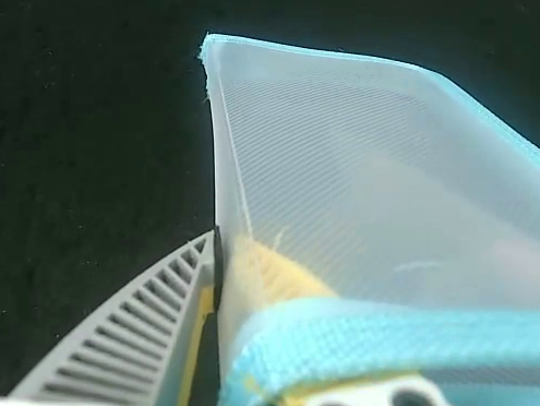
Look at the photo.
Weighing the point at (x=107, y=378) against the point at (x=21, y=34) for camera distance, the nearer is the point at (x=107, y=378).
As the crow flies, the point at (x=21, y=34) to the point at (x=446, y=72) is 254 mm.
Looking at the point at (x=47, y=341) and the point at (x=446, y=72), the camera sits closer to the point at (x=47, y=341).
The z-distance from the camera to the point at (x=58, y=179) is 249 mm.
